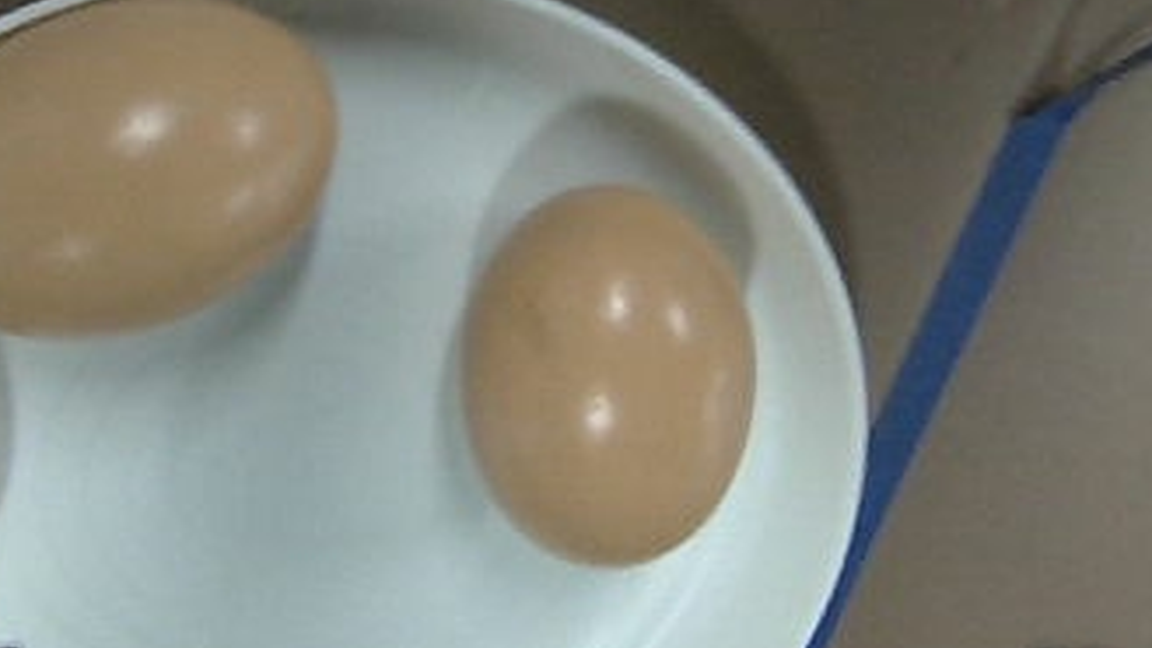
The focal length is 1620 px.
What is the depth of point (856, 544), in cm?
28.4
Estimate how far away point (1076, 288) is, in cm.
26.6
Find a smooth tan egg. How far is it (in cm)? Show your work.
Pixel: (138, 148)
Edges: (115, 1), (115, 331)
Apparent size = 331 - 1 = 330 px
Real size ≈ 4.2 cm
Distance = focal length * real size / apparent size = 1620 * 4.2 / 330 = 20.6 cm
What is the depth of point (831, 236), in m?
0.26
